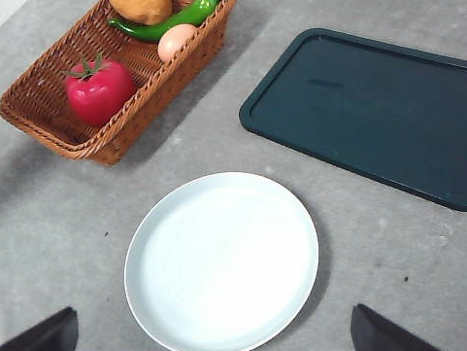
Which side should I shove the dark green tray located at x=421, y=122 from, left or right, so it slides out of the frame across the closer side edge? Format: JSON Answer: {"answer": "left"}
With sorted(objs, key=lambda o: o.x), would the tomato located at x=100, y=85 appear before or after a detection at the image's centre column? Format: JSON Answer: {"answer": "before"}
